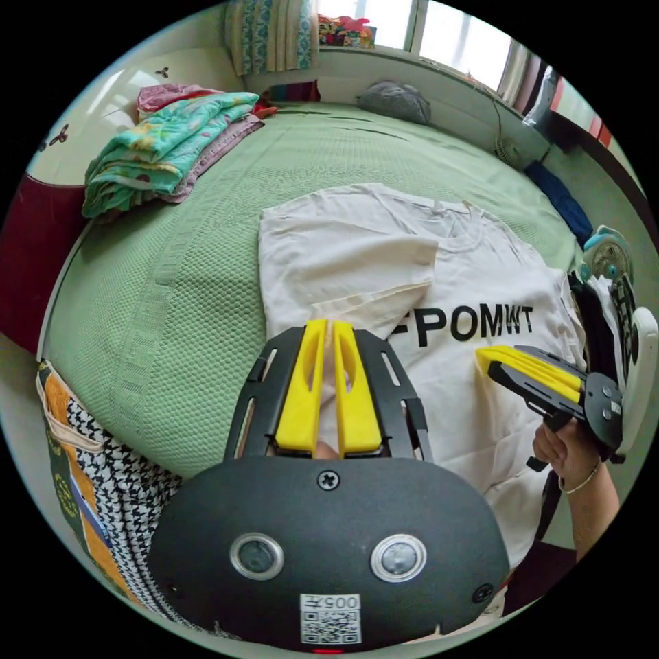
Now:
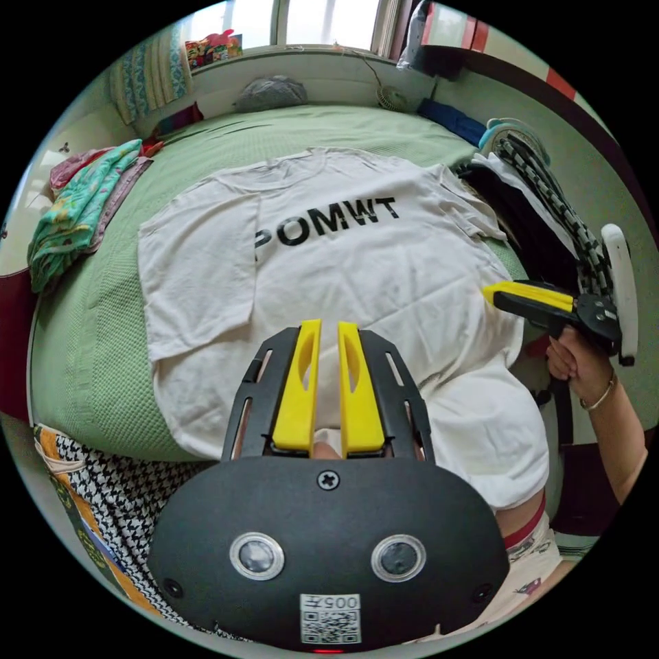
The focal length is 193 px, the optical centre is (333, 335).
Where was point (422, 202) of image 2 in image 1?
[548, 318]
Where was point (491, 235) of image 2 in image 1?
[578, 365]
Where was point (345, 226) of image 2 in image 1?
[499, 333]
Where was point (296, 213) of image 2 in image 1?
[469, 302]
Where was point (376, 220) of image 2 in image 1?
[518, 330]
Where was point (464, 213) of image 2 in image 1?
[569, 339]
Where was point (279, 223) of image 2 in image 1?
[453, 307]
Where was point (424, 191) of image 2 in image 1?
[553, 307]
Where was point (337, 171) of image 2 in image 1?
[493, 249]
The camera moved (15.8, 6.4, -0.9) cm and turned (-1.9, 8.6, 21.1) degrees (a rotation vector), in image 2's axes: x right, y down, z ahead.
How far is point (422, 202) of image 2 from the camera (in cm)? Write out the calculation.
In image 1: (548, 318)
Lens distortion: too large to triangulate
Estimated depth ≈ 27.0 cm
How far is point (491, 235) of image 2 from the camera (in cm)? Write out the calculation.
In image 1: (578, 365)
Lens distortion: too large to triangulate
Estimated depth ≈ 26.5 cm
